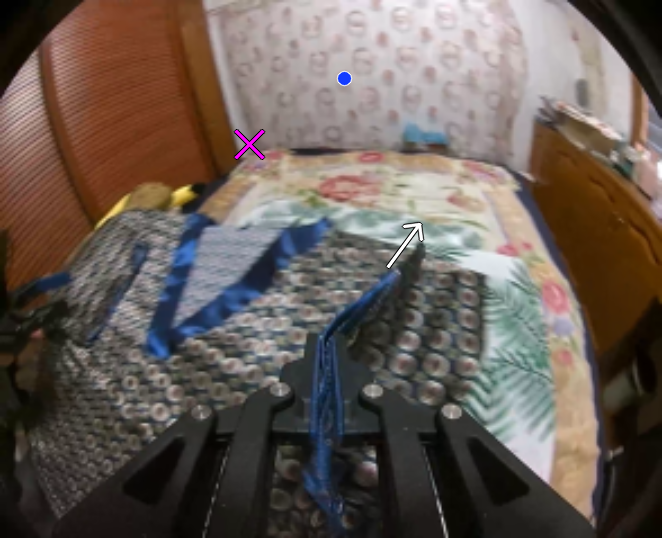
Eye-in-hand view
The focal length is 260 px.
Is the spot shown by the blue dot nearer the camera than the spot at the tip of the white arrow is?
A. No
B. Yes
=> A
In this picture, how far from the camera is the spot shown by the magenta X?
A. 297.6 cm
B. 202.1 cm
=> B
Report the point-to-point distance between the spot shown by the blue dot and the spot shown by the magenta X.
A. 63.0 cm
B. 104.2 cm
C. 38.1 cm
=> B
